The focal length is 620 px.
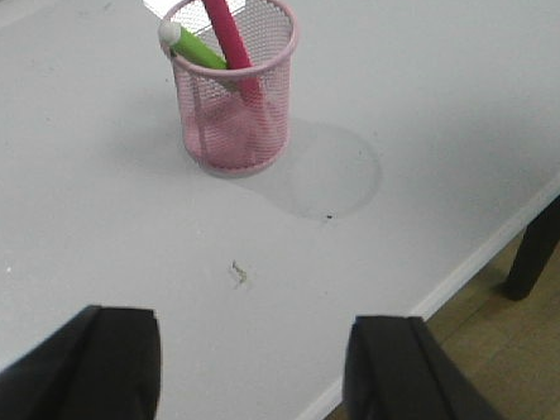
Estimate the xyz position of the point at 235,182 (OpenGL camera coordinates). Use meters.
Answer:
(-0.032, 0.020, -0.445)

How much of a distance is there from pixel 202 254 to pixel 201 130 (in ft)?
0.280

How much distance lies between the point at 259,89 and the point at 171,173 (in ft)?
0.338

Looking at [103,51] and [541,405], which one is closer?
[103,51]

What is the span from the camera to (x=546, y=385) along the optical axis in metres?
1.170

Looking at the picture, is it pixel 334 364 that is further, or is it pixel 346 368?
pixel 334 364

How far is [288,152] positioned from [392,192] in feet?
0.268

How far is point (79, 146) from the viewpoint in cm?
46.3

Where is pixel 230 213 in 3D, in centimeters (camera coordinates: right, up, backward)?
(-3.4, -0.2, -42.9)

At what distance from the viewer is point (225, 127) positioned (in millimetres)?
414

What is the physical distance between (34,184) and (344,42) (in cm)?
28.1

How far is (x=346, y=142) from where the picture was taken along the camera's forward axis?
47.0 centimetres

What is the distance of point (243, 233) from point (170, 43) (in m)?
0.133

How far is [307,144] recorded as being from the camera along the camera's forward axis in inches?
18.43

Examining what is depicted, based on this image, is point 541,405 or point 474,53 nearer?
point 474,53

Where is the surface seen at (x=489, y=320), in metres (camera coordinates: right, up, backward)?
(0.413, -0.218, -1.243)

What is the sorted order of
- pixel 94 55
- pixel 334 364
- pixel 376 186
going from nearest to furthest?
1. pixel 334 364
2. pixel 376 186
3. pixel 94 55

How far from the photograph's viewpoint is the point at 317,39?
539mm

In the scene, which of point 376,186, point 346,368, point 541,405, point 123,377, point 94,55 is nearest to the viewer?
point 123,377

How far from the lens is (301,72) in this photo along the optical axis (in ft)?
1.689

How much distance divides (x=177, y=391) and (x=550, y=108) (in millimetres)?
355

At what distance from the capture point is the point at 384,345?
0.341 feet

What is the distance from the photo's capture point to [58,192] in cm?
43.7
